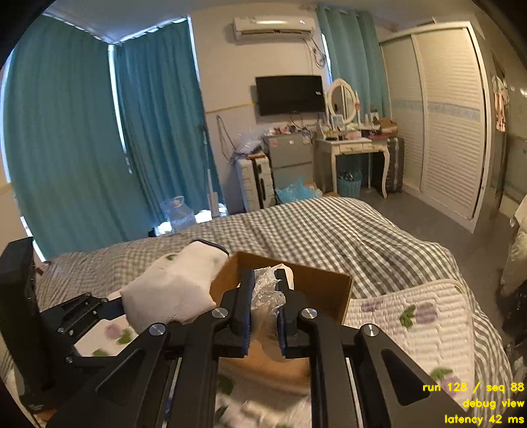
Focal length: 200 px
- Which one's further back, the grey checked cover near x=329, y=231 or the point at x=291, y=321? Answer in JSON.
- {"value": "grey checked cover near x=329, y=231"}
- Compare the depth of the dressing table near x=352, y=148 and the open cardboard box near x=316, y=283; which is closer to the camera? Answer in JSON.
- {"value": "open cardboard box"}
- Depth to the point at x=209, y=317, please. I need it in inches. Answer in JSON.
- {"value_in": 3.0}
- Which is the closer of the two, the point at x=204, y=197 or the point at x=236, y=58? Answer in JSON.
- {"value": "point at x=236, y=58"}
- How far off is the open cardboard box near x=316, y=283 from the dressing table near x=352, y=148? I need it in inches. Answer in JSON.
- {"value_in": 72.8}
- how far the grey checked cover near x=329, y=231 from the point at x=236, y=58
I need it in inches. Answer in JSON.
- {"value_in": 81.5}
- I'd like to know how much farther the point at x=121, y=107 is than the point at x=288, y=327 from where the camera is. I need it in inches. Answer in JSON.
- {"value_in": 57.9}
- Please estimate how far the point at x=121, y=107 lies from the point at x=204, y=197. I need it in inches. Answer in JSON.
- {"value_in": 57.7}
